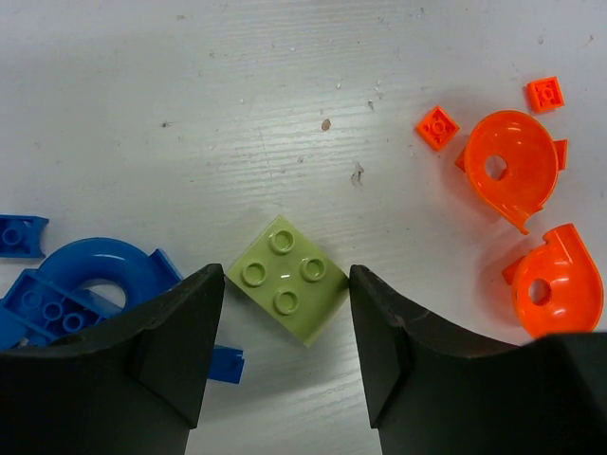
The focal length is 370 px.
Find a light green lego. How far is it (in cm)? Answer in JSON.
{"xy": [283, 270], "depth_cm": 14.3}
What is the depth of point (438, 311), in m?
0.17
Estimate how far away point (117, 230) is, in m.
0.15
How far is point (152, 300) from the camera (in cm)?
10.3
